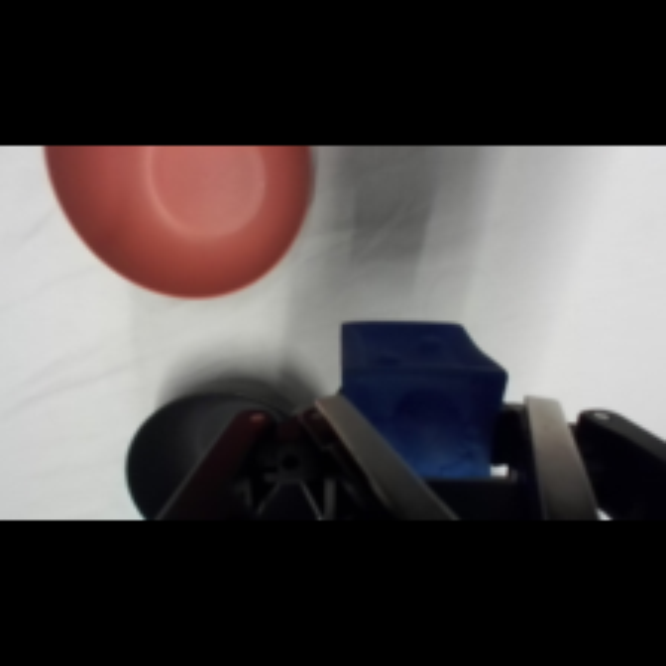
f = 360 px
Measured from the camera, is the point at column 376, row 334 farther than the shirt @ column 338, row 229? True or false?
This photo doesn't show any shirt.
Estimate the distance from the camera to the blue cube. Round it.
5 in
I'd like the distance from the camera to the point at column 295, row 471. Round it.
4 in
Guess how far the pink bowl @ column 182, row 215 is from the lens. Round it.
12 in
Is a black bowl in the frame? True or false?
true
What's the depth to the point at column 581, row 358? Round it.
14 in
